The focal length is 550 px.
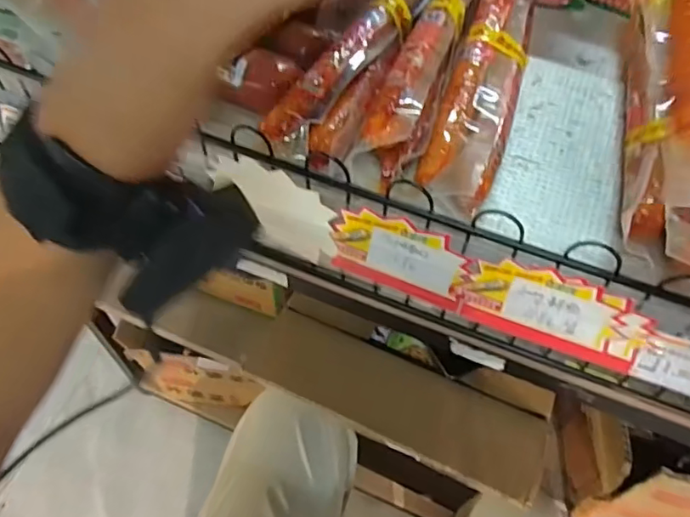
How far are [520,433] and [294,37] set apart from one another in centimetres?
46.8

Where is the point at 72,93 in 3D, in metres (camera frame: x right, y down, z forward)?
(-0.100, -0.061, 0.203)

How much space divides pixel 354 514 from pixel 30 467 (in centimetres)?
67.5

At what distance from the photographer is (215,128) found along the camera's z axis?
454 millimetres

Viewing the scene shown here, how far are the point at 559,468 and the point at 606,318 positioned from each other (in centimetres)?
45.9

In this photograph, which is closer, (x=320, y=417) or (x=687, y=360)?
(x=687, y=360)

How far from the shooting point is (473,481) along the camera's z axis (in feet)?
1.83

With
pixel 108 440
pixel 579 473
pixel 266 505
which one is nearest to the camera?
pixel 266 505

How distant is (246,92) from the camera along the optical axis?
0.44m

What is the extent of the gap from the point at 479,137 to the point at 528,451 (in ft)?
1.20

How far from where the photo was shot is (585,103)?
0.48 m

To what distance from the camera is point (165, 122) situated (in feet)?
0.70

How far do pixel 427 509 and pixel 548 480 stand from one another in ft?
1.26

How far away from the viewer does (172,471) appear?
1123mm

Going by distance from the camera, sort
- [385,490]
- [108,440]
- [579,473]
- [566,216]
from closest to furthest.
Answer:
1. [566,216]
2. [579,473]
3. [385,490]
4. [108,440]

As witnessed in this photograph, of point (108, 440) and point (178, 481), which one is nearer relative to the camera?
point (178, 481)

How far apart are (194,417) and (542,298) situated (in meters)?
0.96

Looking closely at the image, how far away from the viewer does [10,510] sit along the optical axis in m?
1.14

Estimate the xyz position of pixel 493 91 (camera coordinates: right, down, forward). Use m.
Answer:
(0.116, -0.130, 0.430)

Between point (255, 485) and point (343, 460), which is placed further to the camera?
point (343, 460)

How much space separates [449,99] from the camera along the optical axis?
427 millimetres

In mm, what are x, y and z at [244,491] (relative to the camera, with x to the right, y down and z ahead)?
(-107, 247, 585)

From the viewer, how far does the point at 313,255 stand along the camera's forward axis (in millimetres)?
425
